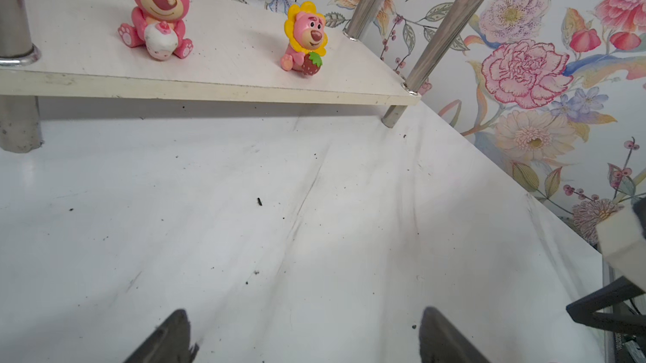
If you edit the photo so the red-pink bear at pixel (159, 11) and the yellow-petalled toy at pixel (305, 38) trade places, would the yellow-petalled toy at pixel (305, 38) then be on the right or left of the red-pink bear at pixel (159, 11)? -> left
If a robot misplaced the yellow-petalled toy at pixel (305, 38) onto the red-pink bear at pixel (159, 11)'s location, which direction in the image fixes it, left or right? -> right
